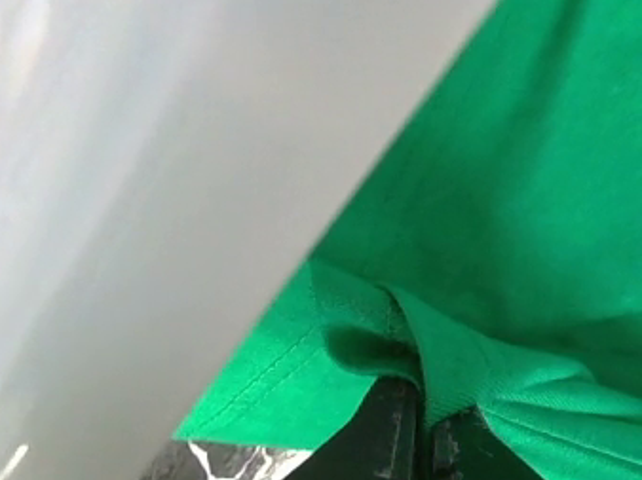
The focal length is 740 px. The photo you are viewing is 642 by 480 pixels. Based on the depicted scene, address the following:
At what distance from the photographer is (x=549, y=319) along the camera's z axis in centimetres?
18.8

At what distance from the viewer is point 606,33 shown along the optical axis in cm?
15.0

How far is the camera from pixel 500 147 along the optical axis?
0.165m

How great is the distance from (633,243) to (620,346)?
0.034 metres

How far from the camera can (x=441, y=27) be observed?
15.2 centimetres

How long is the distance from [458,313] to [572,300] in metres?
0.032

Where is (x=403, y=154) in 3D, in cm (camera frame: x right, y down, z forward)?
(1.9, -1.9, 16.6)

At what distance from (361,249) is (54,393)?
0.258 ft

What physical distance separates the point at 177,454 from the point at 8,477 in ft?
0.152

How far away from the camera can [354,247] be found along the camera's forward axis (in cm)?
17.2

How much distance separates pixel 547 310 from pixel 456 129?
0.186 feet

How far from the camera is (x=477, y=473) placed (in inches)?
3.30

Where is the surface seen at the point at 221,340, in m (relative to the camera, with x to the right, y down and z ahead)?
(-0.022, 0.023, 0.173)

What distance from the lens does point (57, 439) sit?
186 mm

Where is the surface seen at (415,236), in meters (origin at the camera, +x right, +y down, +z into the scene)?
(0.022, -0.001, 0.174)

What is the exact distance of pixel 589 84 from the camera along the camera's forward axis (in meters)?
0.156

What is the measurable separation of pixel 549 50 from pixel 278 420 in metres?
0.106

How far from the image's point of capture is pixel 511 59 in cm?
15.5
